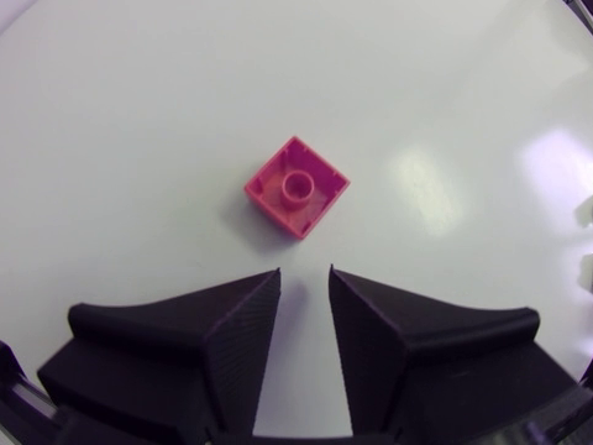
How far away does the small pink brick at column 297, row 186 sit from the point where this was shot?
11.9 cm

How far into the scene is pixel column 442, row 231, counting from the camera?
13.7 cm

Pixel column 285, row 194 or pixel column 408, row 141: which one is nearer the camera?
Pixel column 285, row 194

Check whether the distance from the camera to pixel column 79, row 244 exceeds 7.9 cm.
Yes

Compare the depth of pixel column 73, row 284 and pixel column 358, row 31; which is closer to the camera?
Pixel column 73, row 284

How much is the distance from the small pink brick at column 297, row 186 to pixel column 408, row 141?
7.3 cm

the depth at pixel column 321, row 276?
13.0 cm

